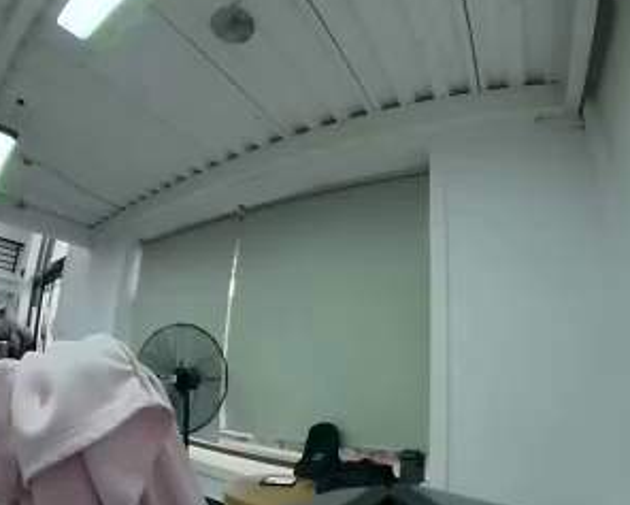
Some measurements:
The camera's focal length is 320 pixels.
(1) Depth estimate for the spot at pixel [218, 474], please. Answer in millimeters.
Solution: Close to 2030 millimeters.
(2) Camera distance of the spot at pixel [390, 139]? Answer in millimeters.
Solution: Roughly 2129 millimeters from the viewpoint.
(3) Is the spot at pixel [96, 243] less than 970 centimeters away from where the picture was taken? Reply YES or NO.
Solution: YES.
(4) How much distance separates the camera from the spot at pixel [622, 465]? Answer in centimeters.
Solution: I'd estimate 83.2 centimeters.
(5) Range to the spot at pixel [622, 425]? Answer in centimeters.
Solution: Around 91.0 centimeters.
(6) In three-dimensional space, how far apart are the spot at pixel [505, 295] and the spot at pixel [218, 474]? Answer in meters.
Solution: approx 2.317 meters
